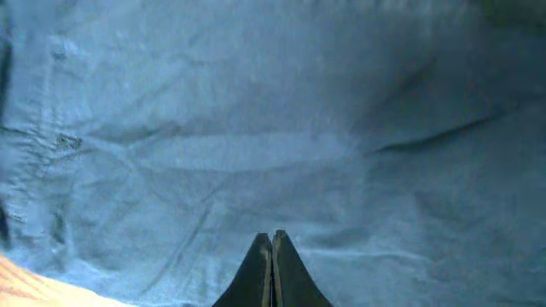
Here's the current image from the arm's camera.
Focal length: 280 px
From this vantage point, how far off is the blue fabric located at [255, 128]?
The blue fabric located at [255, 128] sits about 21.6 cm away.
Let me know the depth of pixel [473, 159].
Estimated at 18.3 cm.
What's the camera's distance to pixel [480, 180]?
Estimated at 18.2 cm.
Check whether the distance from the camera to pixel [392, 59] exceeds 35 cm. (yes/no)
No
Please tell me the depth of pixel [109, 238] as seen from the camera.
Its depth is about 25.0 cm.
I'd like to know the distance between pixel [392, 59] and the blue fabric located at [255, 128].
11.0 cm
